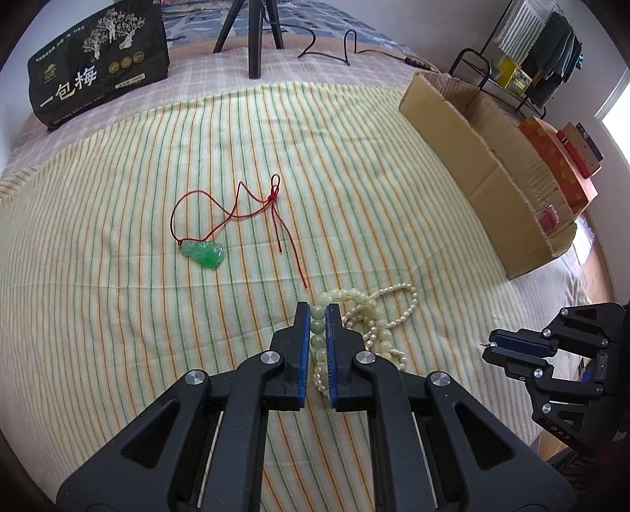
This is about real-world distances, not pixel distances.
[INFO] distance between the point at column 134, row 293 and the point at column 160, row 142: 6 in
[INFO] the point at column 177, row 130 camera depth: 7 in
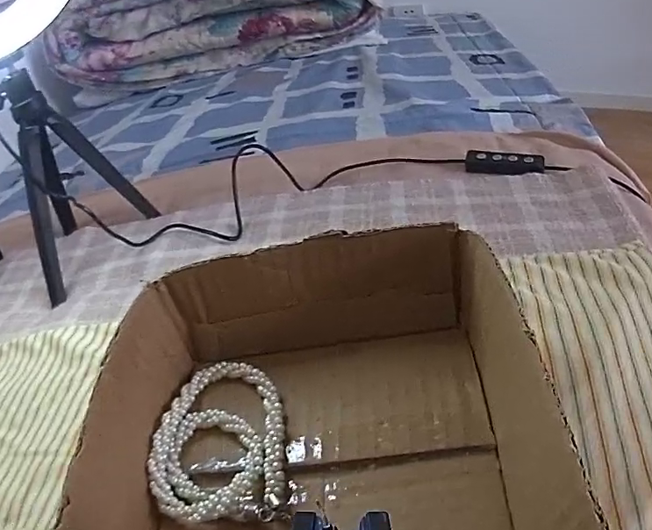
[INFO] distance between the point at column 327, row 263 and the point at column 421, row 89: 22 in
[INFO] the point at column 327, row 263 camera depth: 11 in
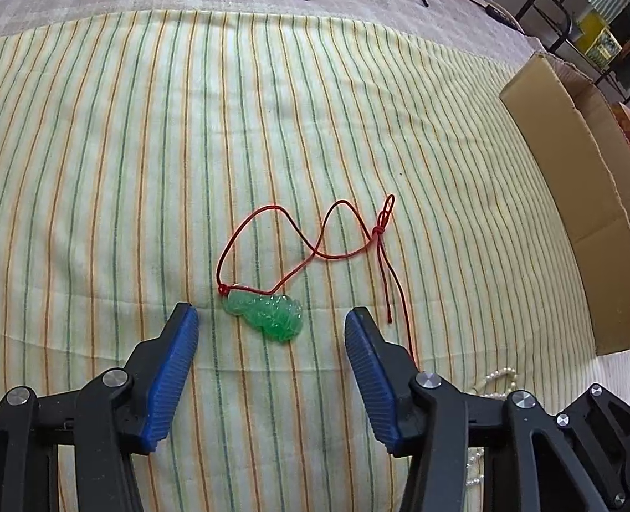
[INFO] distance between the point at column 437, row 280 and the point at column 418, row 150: 3 in
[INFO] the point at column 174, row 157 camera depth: 5 in
